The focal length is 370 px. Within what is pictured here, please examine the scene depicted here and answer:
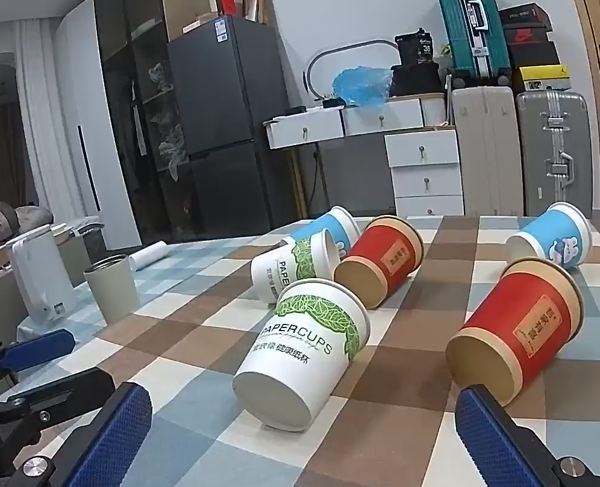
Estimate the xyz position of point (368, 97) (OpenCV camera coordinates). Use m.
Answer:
(0.348, -0.762, 1.793)

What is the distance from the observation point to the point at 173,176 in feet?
9.233

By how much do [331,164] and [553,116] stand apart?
4.910 ft

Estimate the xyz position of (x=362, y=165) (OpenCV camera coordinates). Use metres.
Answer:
(0.410, -0.519, 2.375)

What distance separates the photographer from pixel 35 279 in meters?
0.747

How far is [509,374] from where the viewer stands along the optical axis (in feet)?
0.552

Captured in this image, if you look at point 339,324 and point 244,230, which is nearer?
point 339,324

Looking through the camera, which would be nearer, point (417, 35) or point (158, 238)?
point (417, 35)

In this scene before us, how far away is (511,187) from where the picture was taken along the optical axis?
154.5cm

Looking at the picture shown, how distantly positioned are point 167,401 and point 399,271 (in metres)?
0.241

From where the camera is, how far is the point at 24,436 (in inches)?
4.04

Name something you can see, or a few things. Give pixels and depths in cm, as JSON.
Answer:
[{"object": "white kettle", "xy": [43, 273], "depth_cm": 77.9}]

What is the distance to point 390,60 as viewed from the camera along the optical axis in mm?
2044

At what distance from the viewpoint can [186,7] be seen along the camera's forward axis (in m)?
2.350

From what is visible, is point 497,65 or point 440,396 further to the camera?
point 497,65

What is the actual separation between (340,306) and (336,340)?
0.99 inches

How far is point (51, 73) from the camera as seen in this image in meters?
2.915

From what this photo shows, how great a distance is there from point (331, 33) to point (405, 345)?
246.2cm
